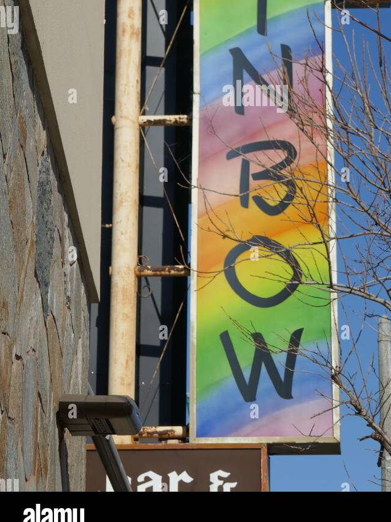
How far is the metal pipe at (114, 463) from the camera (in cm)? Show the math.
Opposite edges: (99, 434), (122, 492)
Actual size ≈ 35.0 cm
Size in the image = √((122 - 99)² + (492 - 434)²) = 62 px
Focal length ≈ 1150 px
Depth = focal length × actual size / size in the image = 1150 × 35.0 / 62 = 649.2 cm
